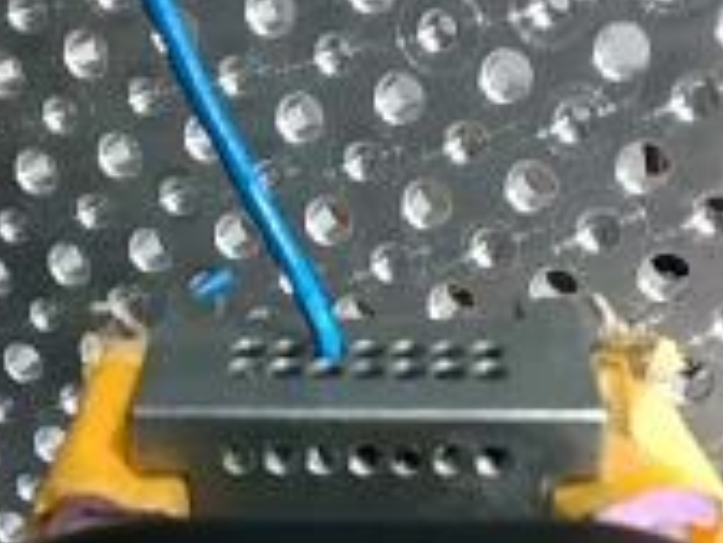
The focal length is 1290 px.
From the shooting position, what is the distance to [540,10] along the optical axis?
219 mm

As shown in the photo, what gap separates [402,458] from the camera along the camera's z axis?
0.393ft

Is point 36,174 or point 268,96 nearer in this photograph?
point 268,96

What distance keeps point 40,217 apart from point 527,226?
4.02 inches

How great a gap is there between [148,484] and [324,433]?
0.017 m

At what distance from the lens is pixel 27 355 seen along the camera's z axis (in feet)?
0.932

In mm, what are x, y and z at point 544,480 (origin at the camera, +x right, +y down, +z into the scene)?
(17, 19, 118)

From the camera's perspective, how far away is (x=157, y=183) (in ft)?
0.837

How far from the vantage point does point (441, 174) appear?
235 millimetres

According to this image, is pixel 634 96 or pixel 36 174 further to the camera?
pixel 36 174

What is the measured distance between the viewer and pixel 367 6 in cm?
22.9

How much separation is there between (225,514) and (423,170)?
0.410ft

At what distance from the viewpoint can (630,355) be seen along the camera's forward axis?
0.429 ft

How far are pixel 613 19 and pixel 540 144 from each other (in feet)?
0.082

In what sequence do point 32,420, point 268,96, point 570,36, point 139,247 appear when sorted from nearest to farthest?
point 570,36 < point 268,96 < point 139,247 < point 32,420

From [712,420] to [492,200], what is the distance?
0.186 ft

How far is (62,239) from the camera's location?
0.268m

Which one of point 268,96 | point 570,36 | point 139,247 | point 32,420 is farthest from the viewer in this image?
point 32,420

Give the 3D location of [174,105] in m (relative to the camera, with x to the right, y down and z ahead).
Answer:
(-0.036, -0.032, 0.248)

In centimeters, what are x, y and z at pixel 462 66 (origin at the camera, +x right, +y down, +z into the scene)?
(1.8, -3.6, 22.7)

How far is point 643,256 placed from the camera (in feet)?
0.749

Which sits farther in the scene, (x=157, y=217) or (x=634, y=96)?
(x=157, y=217)

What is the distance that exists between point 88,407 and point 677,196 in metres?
0.128
